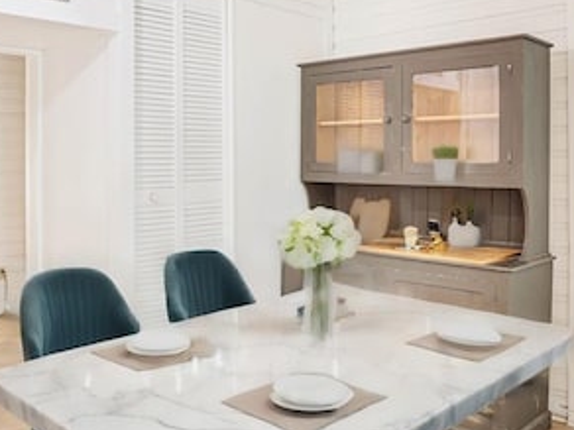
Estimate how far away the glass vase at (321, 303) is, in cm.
213.1
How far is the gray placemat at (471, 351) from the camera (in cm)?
198.8
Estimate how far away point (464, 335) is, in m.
2.030
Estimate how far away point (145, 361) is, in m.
1.938
